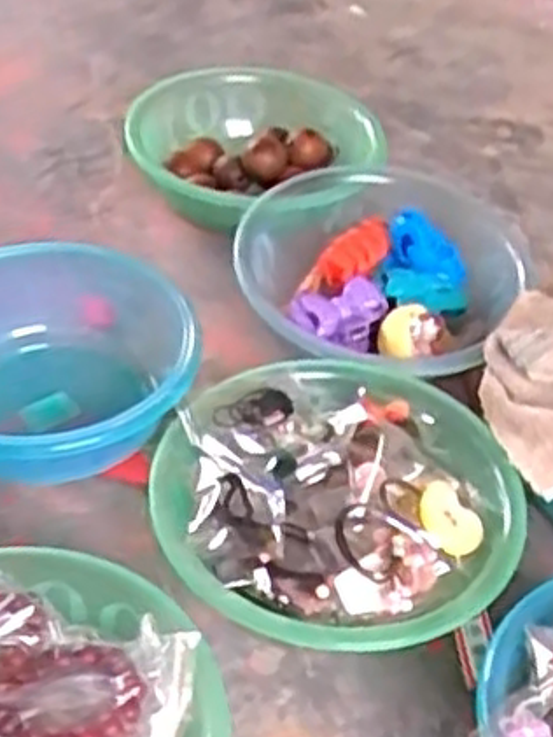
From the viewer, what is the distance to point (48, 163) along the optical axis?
1.050 meters

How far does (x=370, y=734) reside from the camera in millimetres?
627

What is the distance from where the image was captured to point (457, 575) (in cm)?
65.3

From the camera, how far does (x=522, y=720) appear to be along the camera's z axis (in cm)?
55.1

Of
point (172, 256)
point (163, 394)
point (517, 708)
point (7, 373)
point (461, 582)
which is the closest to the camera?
point (517, 708)

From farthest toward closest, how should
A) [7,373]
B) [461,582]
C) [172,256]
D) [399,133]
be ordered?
[399,133] → [172,256] → [7,373] → [461,582]

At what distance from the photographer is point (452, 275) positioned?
893 millimetres

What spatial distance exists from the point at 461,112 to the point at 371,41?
152 mm

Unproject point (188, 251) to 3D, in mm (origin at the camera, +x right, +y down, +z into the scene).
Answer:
(-81, -105, 969)

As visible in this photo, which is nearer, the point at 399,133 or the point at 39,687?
the point at 39,687

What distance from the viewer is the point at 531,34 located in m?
1.353

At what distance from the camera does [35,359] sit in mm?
852

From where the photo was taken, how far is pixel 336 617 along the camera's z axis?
62.7 cm

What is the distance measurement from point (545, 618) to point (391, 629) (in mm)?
91

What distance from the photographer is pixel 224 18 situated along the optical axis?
4.199 feet

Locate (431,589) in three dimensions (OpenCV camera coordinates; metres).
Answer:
(0.096, 0.137, 0.645)

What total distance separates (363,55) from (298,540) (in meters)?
0.785

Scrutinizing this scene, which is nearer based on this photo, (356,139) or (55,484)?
(55,484)

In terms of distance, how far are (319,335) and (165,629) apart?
29.9cm

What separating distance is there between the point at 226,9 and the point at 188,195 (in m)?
0.432

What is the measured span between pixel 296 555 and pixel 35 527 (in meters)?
0.200

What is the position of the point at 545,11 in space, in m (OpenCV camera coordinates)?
(0.324, -0.428, 1.343)

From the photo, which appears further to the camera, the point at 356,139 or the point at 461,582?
the point at 356,139
